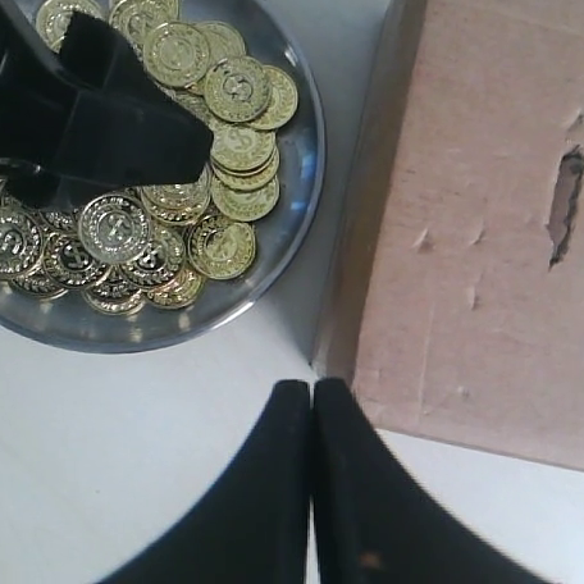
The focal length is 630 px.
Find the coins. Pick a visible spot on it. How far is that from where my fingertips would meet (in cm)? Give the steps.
Where the fingertips would meet: at (312, 429), depth ≈ 12.0 cm
Coins: at (219, 162), depth ≈ 31.5 cm
Ahead = object depth - fingertip depth = 31.5 - 12.0 = 19.5 cm
Right of the fingertips ≈ -4.4 cm
Down from the fingertips ≈ -7.9 cm
Total distance = sqrt(ahead^2 + right^2 + down^2) = sqrt(19.5^2 + (-4.4)^2 + (-7.9)^2) = 21.5 cm
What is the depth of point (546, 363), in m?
0.228
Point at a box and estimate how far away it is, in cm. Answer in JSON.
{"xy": [538, 226], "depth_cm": 23.2}
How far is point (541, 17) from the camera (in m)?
0.239
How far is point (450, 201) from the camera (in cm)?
22.9
